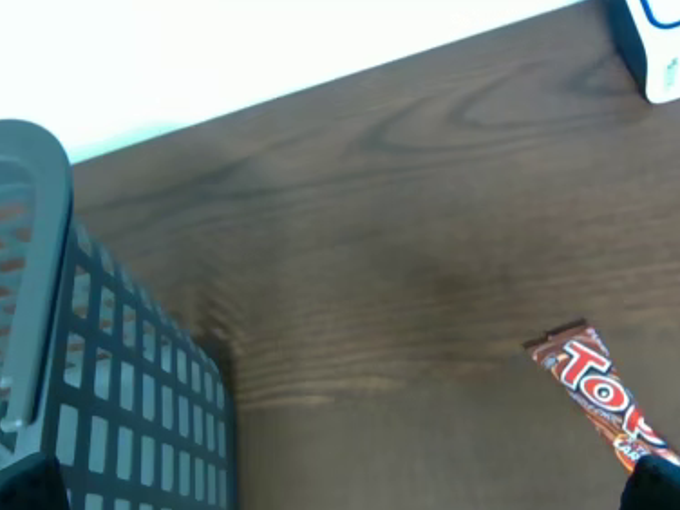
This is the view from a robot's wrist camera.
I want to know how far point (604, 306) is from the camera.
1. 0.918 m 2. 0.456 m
2.

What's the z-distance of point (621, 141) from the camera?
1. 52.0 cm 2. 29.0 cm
1.

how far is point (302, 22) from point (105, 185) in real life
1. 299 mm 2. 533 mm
1.

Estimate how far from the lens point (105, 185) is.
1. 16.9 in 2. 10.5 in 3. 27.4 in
3.

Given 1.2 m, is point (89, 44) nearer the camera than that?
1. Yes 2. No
1.

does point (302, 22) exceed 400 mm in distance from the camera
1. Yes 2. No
1.

